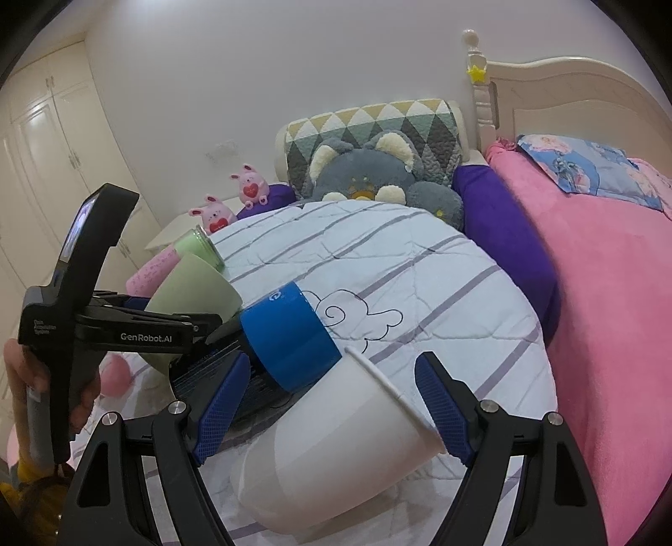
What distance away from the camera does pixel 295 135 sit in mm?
911

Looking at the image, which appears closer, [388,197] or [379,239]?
[379,239]

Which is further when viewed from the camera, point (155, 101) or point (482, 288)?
point (155, 101)

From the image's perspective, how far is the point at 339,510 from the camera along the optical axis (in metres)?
0.084

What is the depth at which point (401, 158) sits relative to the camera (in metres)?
0.732

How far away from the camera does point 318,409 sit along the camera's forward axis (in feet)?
0.324

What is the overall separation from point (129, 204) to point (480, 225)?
1.994ft

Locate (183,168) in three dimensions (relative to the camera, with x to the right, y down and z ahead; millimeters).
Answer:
(-938, -760, 1326)

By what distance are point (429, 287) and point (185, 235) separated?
0.295m

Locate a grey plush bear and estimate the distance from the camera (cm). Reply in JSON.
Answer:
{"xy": [370, 177], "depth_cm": 75.4}

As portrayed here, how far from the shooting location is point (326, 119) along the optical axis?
2.879 feet

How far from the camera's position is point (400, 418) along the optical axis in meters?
0.084

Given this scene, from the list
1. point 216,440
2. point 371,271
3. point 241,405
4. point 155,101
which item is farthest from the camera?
point 155,101

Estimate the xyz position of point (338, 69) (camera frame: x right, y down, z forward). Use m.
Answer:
(0.028, -0.889, 0.775)

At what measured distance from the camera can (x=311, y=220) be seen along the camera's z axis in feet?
1.160

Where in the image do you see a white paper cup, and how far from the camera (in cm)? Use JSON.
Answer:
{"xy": [336, 445], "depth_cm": 8.6}

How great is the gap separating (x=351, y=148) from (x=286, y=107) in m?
0.477

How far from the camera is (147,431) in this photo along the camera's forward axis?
5.9 centimetres

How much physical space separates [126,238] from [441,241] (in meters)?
2.101
